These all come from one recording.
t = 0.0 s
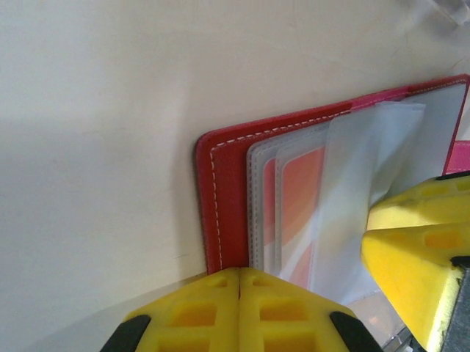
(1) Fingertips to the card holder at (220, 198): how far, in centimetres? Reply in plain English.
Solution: Roughly 3 cm.
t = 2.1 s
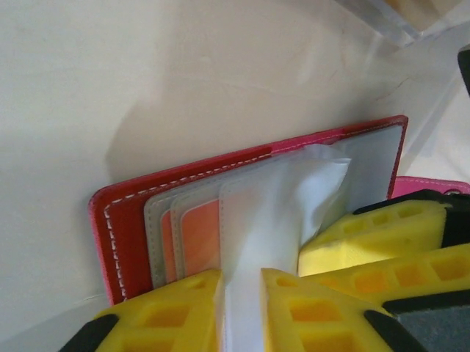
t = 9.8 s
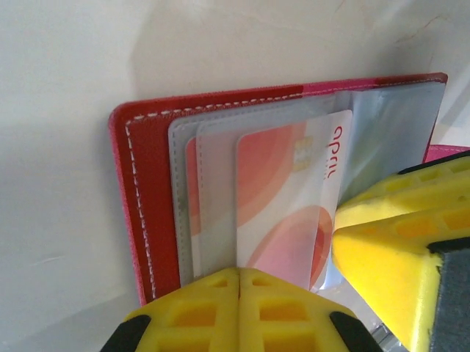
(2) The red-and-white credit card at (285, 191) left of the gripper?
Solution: no
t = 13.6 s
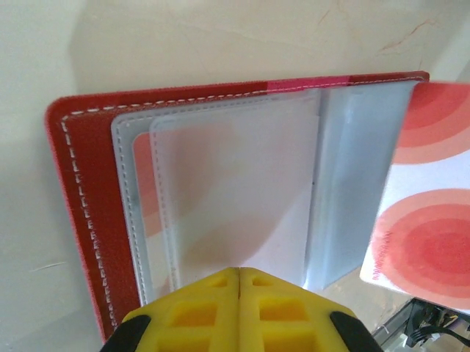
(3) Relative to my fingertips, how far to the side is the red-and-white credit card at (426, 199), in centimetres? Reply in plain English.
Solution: Around 7 cm to the right.
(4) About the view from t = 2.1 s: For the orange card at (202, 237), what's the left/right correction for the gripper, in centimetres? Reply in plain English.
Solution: For the orange card at (202, 237): 1 cm to the left.
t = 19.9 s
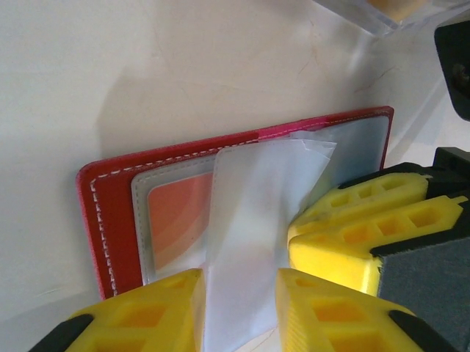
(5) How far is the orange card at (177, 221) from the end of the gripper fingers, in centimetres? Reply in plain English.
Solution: Estimated at 3 cm.
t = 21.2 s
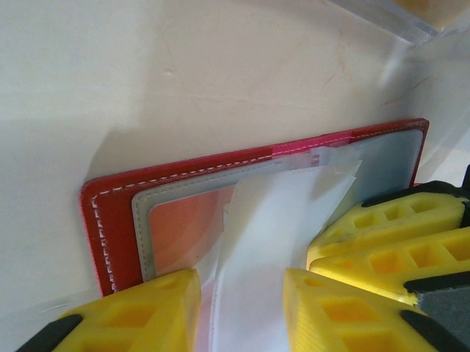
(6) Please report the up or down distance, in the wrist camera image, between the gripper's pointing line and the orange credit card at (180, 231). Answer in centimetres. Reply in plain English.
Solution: Just 2 cm up.
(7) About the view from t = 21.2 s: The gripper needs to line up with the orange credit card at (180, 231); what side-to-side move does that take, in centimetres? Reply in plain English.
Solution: It comes to 2 cm to the left.
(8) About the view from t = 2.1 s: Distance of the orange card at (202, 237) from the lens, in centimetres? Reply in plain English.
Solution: 9 cm or so.
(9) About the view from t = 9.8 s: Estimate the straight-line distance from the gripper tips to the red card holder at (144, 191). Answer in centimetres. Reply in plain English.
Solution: Looks like 5 cm.
